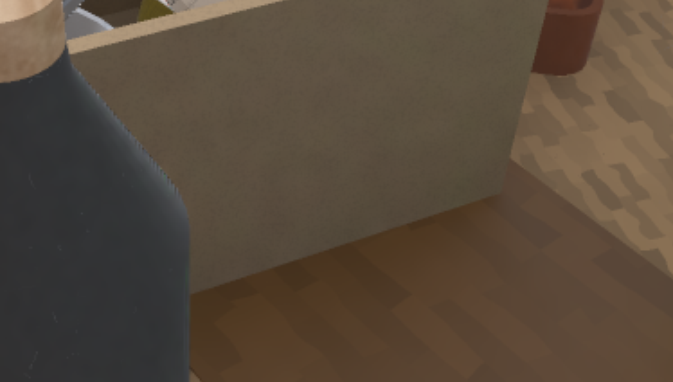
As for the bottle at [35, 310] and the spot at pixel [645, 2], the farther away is the spot at pixel [645, 2].
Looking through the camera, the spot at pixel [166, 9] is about 68.3 centimeters away.
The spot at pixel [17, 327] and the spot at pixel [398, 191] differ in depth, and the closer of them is the spot at pixel [17, 327].
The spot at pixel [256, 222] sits 58.6 centimeters from the camera.
